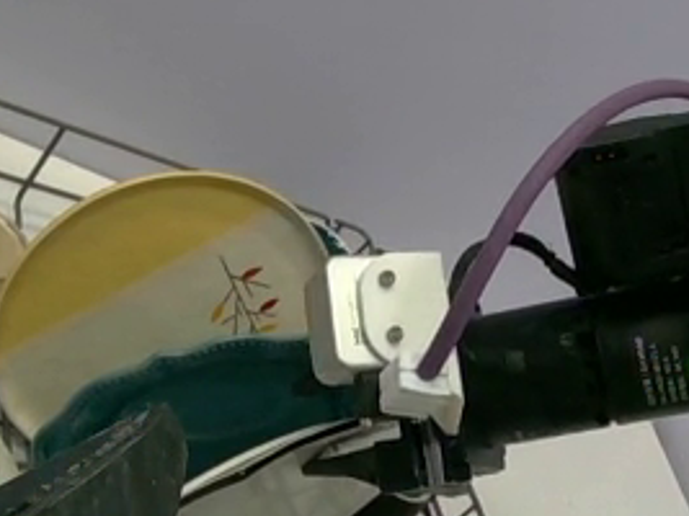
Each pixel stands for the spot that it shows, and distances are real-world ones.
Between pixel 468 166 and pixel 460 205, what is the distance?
4.5cm

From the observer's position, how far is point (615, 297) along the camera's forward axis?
391 mm

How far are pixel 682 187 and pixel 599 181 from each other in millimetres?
32

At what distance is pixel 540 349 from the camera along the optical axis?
1.285 feet

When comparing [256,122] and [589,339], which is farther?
[256,122]

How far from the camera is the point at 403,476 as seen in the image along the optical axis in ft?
1.303

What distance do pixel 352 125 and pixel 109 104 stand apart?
0.194m

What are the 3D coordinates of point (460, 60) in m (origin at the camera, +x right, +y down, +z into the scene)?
(0.097, -0.162, 0.838)

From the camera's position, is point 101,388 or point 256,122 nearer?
point 101,388

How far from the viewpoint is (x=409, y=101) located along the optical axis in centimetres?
86.0

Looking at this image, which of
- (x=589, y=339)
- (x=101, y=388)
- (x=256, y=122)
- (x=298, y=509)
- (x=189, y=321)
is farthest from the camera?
(x=256, y=122)

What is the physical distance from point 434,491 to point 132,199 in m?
0.260

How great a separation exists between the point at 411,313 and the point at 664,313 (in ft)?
0.344

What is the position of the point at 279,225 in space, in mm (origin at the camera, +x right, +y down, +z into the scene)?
(-38, -19, 629)

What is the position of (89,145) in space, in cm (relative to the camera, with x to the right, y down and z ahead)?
(-20.2, -8.9, 85.2)

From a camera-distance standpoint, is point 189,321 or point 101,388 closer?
point 101,388

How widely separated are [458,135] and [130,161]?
10.88 inches

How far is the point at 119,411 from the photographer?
1.727 feet

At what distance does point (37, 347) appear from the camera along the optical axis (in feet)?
1.950

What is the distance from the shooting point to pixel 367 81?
841 millimetres

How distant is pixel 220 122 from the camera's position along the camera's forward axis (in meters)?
0.852

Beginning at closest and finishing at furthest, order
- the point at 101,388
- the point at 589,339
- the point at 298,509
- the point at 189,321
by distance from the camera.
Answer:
the point at 589,339 → the point at 101,388 → the point at 298,509 → the point at 189,321

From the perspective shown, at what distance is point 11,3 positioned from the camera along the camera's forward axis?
2.512ft
